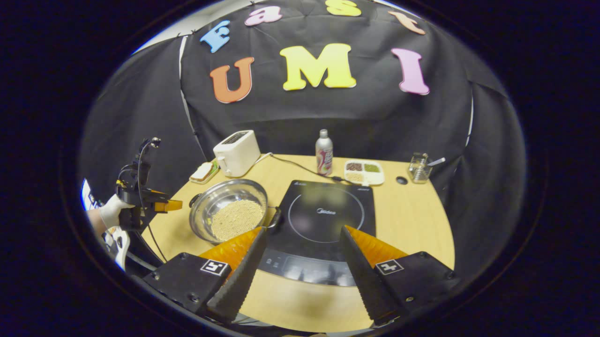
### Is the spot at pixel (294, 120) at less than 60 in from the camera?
yes

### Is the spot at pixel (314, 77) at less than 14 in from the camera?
no

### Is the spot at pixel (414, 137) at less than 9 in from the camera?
no

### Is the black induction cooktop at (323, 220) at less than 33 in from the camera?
yes

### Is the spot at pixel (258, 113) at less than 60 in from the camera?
yes

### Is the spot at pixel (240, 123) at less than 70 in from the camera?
yes

